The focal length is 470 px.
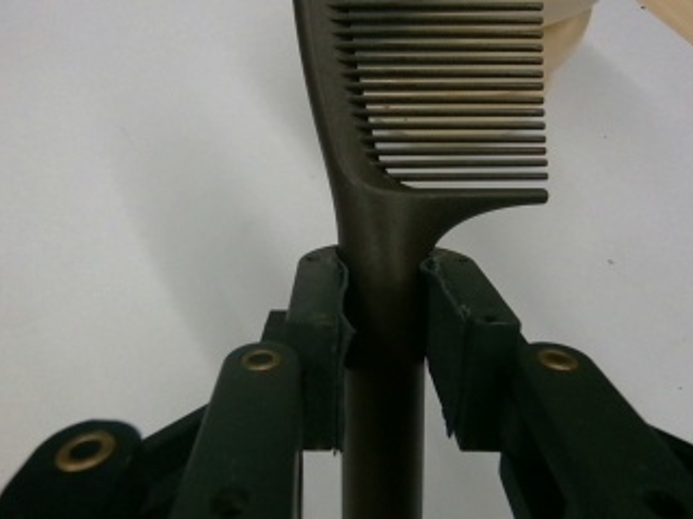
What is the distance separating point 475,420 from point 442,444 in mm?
112

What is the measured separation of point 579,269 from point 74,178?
22.7cm

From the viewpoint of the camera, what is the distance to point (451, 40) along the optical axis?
81mm

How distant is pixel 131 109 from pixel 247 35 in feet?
0.244

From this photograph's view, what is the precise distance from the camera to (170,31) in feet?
0.815

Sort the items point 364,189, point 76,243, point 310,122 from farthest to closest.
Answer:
point 310,122 > point 76,243 > point 364,189

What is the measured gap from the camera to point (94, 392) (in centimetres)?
17.2

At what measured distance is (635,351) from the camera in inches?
7.60

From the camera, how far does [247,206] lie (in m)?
0.208

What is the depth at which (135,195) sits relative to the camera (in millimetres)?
207

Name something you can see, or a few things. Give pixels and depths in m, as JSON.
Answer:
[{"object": "dark plastic comb", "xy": [427, 120], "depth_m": 0.081}]

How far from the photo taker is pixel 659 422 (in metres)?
0.182

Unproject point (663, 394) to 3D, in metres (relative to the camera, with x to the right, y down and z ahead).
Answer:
(0.126, 0.054, 0.187)

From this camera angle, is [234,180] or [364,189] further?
[234,180]

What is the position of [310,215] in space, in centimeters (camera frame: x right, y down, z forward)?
(-1.6, -2.0, 20.9)

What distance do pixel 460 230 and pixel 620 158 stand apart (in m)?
0.096

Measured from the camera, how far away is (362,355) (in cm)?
8.5

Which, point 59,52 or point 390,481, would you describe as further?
point 59,52
